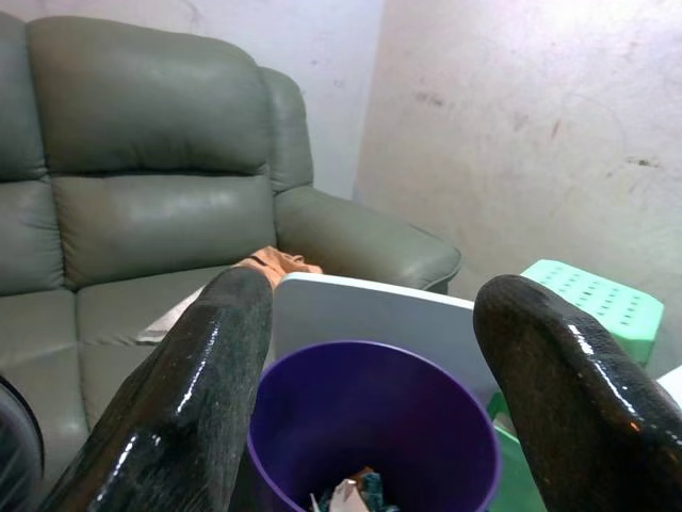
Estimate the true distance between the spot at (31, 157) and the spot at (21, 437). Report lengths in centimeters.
82.0 centimeters
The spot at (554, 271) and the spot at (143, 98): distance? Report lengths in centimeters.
96.6 centimeters
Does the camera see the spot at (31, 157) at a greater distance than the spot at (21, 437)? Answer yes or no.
Yes
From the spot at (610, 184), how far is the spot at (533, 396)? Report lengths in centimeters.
107.0 centimeters
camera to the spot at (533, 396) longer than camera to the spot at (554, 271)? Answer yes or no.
No
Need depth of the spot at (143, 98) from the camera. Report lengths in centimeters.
94.6 centimeters
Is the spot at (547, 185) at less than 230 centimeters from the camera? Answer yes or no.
Yes
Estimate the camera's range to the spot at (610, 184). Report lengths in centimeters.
96.7 centimeters
